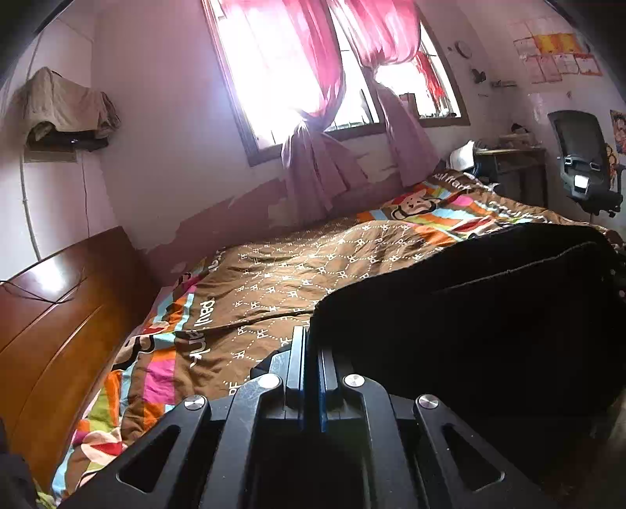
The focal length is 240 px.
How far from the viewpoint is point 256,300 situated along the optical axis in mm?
669

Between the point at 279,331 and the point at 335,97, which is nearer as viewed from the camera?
the point at 279,331

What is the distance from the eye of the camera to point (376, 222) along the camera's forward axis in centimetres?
82.5

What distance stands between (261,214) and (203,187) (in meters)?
0.390

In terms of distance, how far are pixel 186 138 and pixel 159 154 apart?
7.53 inches

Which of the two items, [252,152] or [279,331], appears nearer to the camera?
[279,331]

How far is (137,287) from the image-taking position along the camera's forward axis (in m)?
1.094

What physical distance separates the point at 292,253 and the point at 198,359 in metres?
0.586

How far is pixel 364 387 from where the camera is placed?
0.233 feet

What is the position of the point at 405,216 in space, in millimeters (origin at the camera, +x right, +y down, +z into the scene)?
(494, -288, 1154)

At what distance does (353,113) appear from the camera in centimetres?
132.0

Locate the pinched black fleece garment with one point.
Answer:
[470,313]

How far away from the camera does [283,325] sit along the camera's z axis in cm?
53.0

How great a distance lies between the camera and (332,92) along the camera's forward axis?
113.9 centimetres

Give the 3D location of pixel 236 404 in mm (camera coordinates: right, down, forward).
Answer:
(-22, 40, 64)

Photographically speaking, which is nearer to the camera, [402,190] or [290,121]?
[290,121]

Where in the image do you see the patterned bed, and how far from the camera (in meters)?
(274,275), 0.769 meters

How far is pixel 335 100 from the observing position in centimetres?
117.0

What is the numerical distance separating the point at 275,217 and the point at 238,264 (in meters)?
0.483
